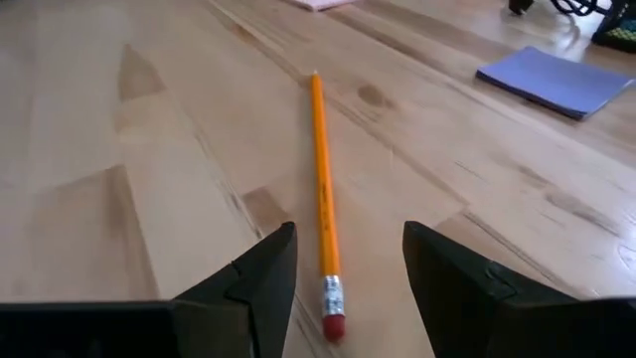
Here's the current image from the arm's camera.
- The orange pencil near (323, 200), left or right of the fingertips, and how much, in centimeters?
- Left: 1.1 cm
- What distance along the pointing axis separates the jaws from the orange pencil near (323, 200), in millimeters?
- 41 mm
